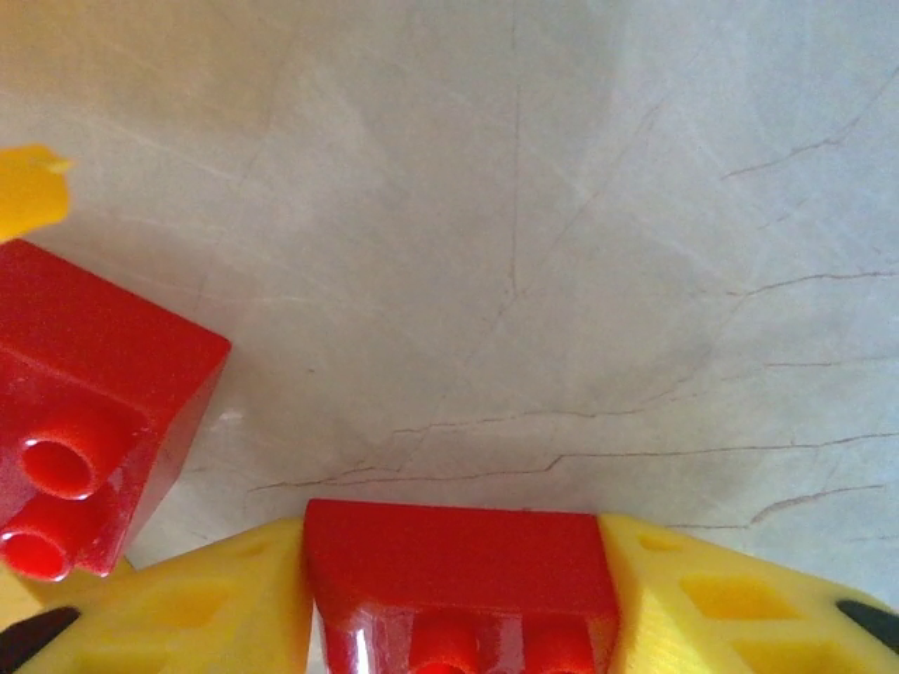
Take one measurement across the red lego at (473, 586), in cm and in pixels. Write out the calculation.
Real size ≈ 4.4 cm
Endpoints: (312, 586), (613, 586)
Size in pixels = 613 - 312 = 301 px
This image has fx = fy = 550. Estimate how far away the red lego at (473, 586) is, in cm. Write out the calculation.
Depth = focal length * real size / size in pixels = 550 * 4.4 / 301 = 8.0 cm
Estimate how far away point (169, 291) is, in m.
0.075
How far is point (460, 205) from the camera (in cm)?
6.8
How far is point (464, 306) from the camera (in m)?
0.074
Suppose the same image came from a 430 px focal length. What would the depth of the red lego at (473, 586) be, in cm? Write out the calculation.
Depth = focal length * real size / size in pixels = 430 * 4.4 / 301 = 6.3 cm
